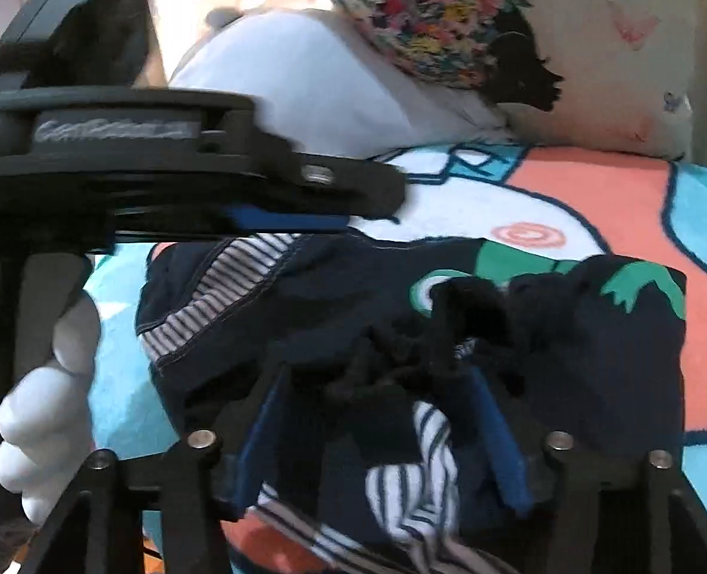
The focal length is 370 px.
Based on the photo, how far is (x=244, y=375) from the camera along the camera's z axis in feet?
0.540

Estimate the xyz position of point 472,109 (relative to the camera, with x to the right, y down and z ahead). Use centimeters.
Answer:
(10.9, -16.3, 29.6)

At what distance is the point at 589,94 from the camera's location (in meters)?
0.206

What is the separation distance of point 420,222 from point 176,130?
0.684 ft

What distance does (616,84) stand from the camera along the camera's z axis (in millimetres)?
185

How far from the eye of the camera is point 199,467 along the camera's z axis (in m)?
0.068

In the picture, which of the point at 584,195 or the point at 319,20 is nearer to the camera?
the point at 584,195

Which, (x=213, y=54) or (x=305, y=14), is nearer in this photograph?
(x=305, y=14)

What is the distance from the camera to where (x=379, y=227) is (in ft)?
0.866

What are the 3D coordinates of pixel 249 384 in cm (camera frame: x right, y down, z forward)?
(-4.9, 4.5, 16.2)

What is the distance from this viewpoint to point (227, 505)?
0.210 feet

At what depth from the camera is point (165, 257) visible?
249 mm

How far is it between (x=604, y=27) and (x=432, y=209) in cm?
19.0

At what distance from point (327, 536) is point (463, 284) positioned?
106mm

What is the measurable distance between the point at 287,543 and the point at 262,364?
0.272ft

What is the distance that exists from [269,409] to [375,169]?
8.1cm

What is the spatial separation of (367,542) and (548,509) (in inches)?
2.65

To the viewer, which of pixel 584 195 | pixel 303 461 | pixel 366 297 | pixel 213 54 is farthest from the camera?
pixel 213 54

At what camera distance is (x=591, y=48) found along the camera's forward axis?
17.2cm

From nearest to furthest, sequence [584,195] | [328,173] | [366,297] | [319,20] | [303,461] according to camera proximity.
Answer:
[328,173], [303,461], [366,297], [584,195], [319,20]

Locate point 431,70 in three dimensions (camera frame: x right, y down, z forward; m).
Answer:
(0.066, -0.191, 0.277)

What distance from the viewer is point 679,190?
0.595ft

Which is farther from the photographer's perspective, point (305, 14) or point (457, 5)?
point (305, 14)
